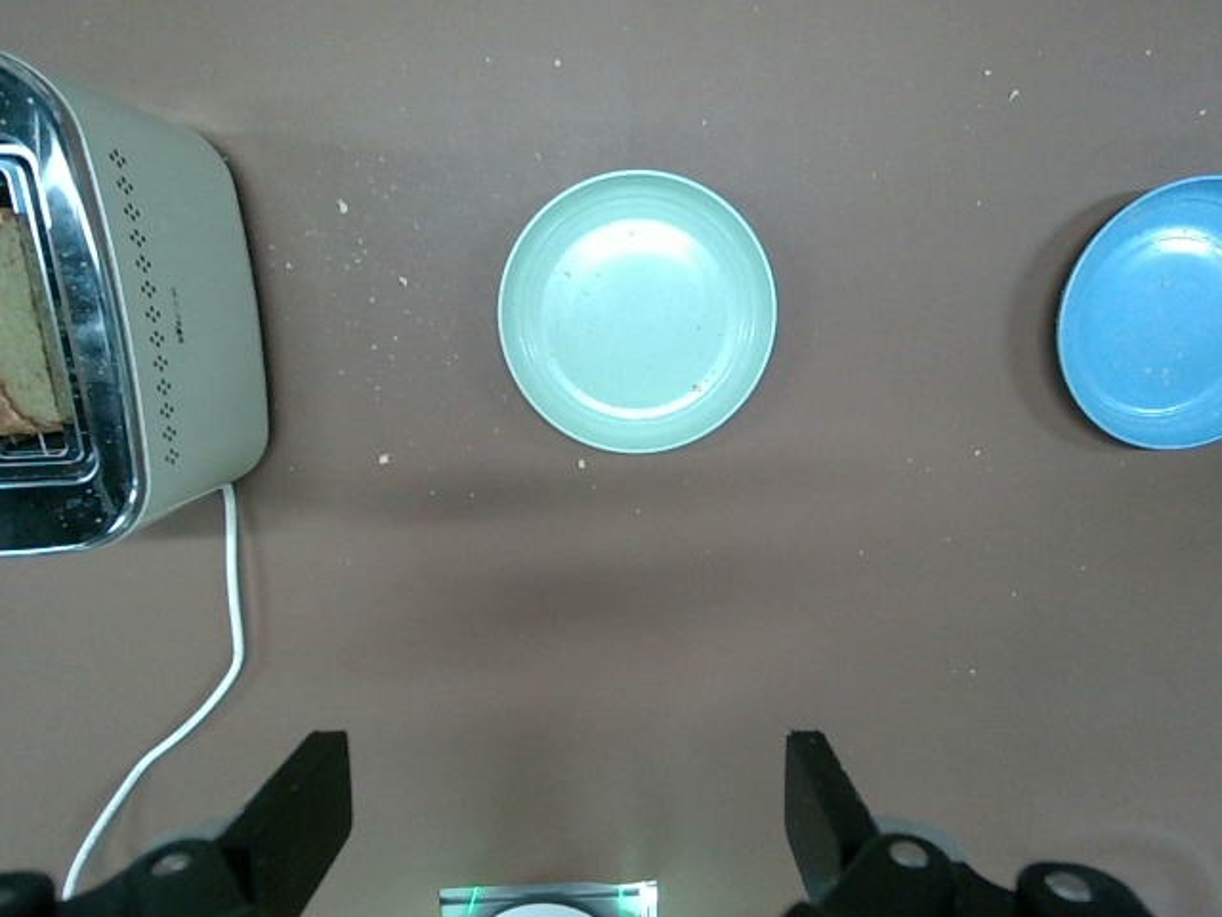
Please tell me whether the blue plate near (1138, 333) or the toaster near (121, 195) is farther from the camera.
the blue plate
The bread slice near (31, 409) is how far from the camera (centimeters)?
36.0 cm
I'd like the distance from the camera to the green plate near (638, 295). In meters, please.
0.542 m
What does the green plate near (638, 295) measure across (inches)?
7.8 in
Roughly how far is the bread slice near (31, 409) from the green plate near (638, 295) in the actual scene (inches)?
14.4 in
